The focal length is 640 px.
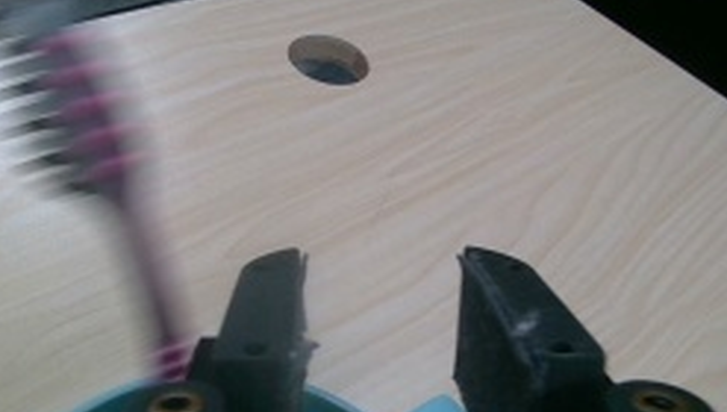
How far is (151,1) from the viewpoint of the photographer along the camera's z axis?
156.1cm

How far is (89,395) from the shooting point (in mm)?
211

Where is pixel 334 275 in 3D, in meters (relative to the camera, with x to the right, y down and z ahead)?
(-0.013, 0.030, 0.277)

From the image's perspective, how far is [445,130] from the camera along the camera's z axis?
1.218ft

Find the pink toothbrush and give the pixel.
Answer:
(101, 160)

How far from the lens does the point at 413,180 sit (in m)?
0.34

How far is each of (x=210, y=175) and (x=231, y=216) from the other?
0.03 metres

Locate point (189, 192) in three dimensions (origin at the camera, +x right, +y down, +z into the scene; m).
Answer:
(-0.080, -0.006, 0.289)

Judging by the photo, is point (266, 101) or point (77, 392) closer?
point (77, 392)

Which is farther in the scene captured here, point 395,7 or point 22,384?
point 395,7

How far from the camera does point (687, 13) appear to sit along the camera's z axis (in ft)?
2.98

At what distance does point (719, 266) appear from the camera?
353mm

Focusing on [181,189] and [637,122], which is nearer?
[181,189]

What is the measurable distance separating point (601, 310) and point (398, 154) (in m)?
0.13

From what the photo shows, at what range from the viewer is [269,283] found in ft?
0.30

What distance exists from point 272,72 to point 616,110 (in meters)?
0.23

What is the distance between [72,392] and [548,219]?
0.24 meters

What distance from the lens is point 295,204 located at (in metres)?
0.30
